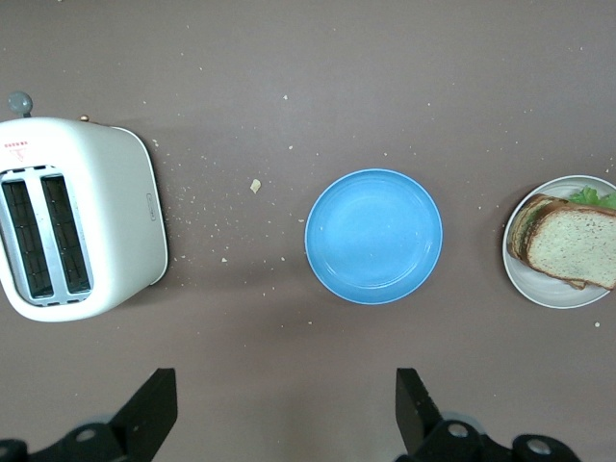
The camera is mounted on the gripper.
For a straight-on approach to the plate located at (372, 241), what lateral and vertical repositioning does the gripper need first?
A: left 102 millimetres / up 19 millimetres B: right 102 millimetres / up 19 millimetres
B
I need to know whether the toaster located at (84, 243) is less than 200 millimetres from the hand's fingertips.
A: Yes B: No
B
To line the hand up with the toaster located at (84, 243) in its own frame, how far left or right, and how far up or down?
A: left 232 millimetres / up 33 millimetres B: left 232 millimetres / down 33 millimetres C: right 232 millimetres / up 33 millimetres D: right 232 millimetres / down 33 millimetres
A
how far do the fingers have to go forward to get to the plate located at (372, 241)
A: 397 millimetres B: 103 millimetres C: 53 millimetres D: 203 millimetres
A
